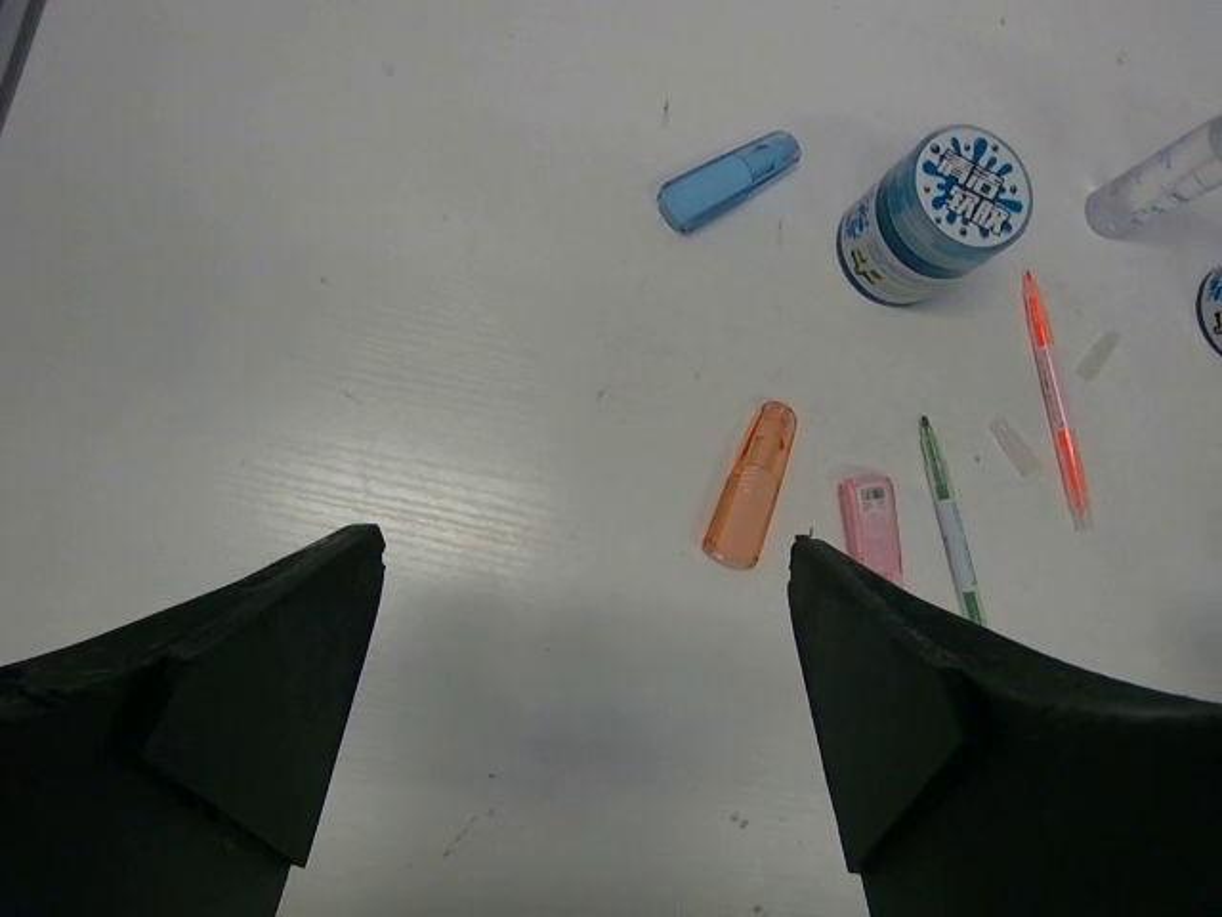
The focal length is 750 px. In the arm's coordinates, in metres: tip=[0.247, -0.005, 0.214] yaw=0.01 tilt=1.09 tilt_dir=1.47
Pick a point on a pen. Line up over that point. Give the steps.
Pen: pixel (1037, 319)
Going straight down, the gripper lands at: (512, 584)
Error right in the picture ≈ 0.285 m
Error up in the picture ≈ 0.148 m
Picture right, in the arm's axes = (cos(yaw), sin(yaw)) = (cos(0.01), sin(0.01)) = (1.000, 0.010)
Picture up, in the arm's axes = (-sin(yaw), cos(yaw)) = (-0.010, 1.000)
Move = error right * picture right + error up * picture up = 0.285 * (1.000, 0.010) + 0.148 * (-0.010, 1.000) = (0.284, 0.151) m
New position = tip + move = (0.247, -0.005) + (0.284, 0.151) = (0.531, 0.146) m
Length of the move = sqrt(0.284^2 + 0.151^2) = 0.322 m
Already lined up (within 0.02 m)? 0.322 >= 0.02, so no
